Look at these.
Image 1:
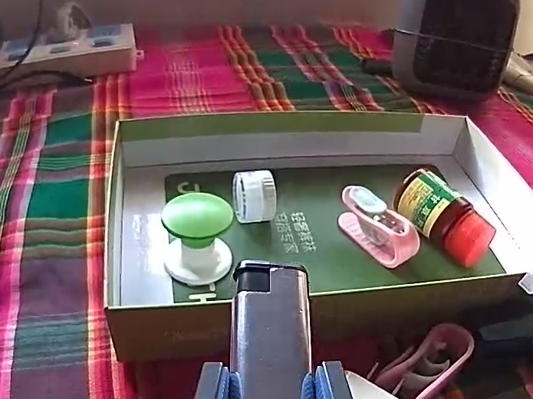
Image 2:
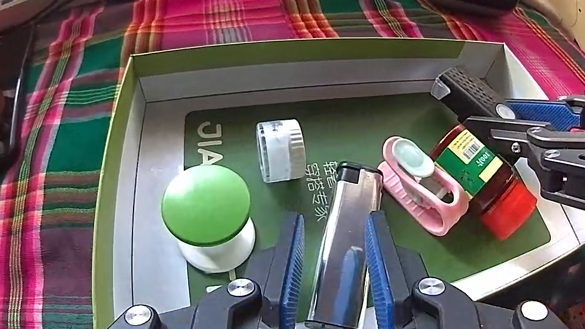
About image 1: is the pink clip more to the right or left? right
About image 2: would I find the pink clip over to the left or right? right
